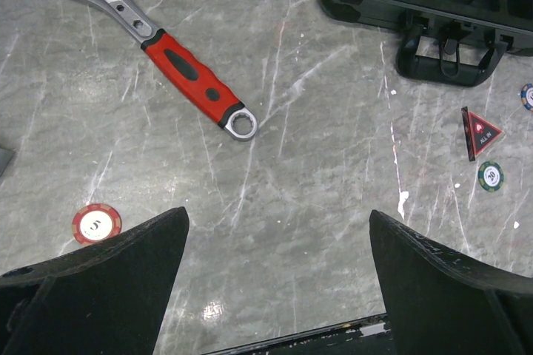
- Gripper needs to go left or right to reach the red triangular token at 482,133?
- right
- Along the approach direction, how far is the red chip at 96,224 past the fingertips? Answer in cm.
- 6.7 centimetres
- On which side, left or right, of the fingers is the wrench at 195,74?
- left
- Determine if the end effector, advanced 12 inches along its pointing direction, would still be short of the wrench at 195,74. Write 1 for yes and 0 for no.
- 0
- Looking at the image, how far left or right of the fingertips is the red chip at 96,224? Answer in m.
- 0.170 metres left
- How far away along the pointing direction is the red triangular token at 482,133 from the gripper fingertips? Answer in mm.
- 226 millimetres
